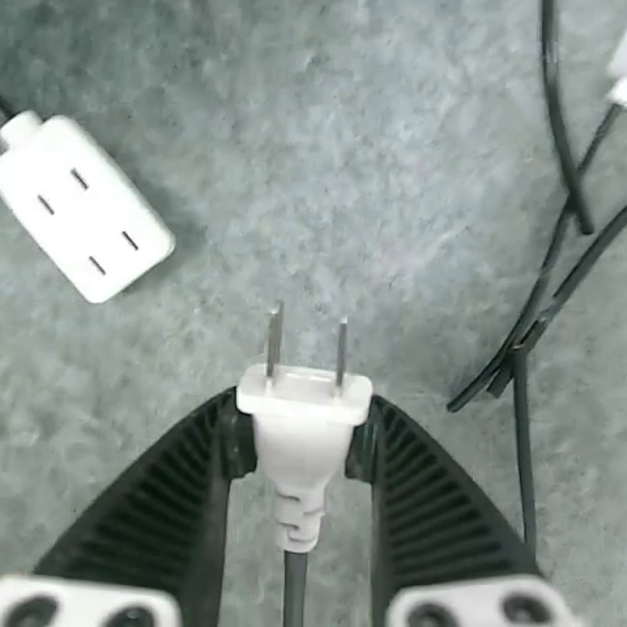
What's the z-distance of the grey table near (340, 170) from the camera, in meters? Roughly 0.203 meters from the viewpoint.
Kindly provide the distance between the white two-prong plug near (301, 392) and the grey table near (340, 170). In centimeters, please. About 10.6 centimeters, straight-line.
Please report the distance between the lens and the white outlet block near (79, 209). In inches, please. Depth: 6.7 inches.
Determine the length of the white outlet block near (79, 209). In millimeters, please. Roughly 57 millimeters at its longest.
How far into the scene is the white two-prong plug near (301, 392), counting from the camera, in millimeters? Its depth is about 120 millimeters.
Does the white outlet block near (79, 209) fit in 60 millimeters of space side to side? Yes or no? Yes
